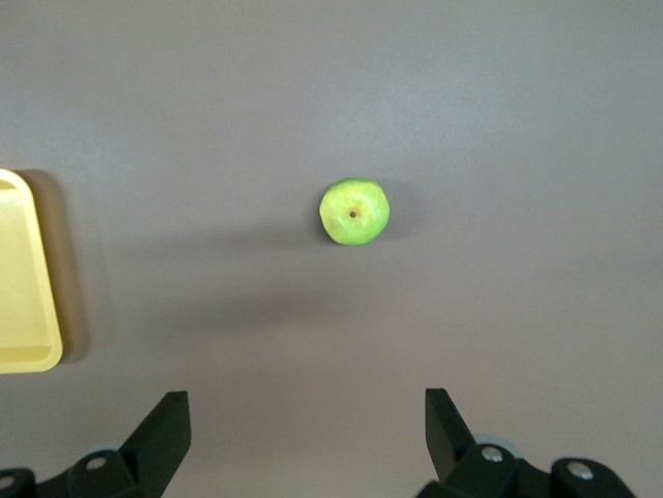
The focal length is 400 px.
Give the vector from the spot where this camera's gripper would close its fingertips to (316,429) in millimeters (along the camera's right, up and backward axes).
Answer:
(-14, -188, -392)

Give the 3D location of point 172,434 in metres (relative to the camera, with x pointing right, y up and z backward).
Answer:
(-0.054, -0.061, -0.133)

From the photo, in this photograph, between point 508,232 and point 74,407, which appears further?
point 74,407

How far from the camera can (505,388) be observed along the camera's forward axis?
1.755 feet

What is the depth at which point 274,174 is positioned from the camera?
0.49 metres

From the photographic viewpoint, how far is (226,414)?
0.56 metres

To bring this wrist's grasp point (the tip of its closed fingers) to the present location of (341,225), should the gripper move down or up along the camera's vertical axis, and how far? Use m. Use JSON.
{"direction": "up", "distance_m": 0.087}

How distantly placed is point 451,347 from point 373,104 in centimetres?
32.3

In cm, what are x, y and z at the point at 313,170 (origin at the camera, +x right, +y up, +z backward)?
(-2.5, 9.8, -49.0)

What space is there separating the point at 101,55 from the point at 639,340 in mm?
761

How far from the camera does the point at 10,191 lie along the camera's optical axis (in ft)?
1.65

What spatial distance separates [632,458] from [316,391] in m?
0.45

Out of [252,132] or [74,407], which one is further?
[74,407]

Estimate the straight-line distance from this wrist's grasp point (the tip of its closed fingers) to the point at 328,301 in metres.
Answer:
0.36

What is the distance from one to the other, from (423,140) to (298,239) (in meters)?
0.19

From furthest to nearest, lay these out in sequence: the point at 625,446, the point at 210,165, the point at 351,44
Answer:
the point at 625,446 > the point at 210,165 > the point at 351,44

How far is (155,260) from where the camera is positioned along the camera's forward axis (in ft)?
1.70

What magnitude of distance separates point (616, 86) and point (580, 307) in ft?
0.88

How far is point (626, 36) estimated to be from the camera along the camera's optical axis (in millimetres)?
448

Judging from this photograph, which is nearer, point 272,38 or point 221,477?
point 272,38

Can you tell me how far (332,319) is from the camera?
20.68 inches

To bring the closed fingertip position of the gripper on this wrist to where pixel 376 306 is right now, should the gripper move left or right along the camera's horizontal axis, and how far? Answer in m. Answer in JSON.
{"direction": "right", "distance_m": 0.066}

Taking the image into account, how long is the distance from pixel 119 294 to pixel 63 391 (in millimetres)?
173

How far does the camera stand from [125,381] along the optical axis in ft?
1.81

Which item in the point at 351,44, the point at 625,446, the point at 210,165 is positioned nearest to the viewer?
the point at 351,44

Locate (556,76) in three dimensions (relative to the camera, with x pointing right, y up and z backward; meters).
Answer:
(0.257, 0.201, -0.458)

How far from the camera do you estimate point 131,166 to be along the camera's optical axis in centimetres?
49.7
